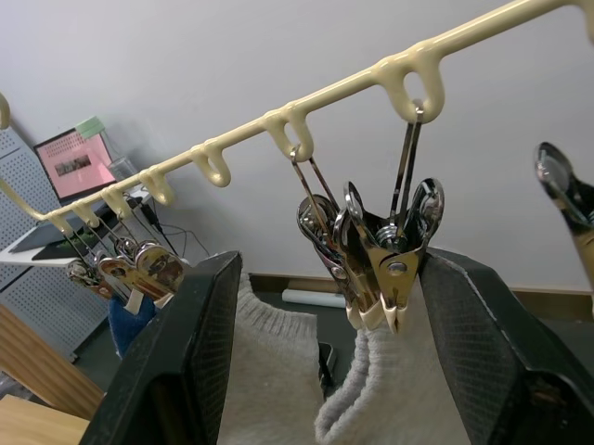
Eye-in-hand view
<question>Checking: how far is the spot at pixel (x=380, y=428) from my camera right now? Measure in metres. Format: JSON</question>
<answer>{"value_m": 0.109}</answer>
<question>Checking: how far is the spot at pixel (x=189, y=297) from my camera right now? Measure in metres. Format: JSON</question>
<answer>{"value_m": 0.074}</answer>
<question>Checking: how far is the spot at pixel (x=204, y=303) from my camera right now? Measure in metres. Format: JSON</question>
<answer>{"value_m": 0.072}</answer>
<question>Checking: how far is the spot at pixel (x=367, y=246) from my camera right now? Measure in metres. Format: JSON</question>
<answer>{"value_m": 0.096}</answer>
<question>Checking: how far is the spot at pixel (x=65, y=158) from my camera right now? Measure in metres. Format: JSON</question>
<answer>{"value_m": 1.134}</answer>
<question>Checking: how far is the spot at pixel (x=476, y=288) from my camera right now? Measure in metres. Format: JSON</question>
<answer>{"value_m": 0.073}</answer>
